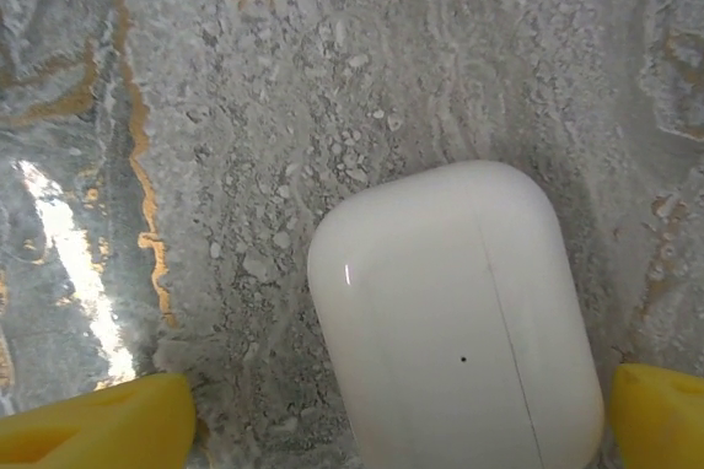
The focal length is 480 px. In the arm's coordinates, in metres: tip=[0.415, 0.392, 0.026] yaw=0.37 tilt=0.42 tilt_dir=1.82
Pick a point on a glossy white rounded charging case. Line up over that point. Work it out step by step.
Glossy white rounded charging case: pixel (440, 281)
Going straight down, the gripper lands at: (400, 390)
Error right in the image ≈ 0.005 m
Error up in the image ≈ 0.025 m
Image right, in the arm's axes = (cos(yaw), sin(yaw)) = (cos(0.37), sin(0.37)) = (0.932, 0.362)
Image up, in the arm's axes = (-sin(yaw), cos(yaw)) = (-0.362, 0.932)
Move = error right × image right + error up × image up = 0.005 × (0.932, 0.362) + 0.025 × (-0.362, 0.932) = (-0.004, 0.025) m
Goal = tip + move = (0.415, 0.392) + (-0.004, 0.025) = (0.411, 0.417) m
Length of the move = √((-0.004)² + 0.025²) = 0.025 m
Lined up before moving (within 0.02 m)? 0.025 ≥ 0.02, so no
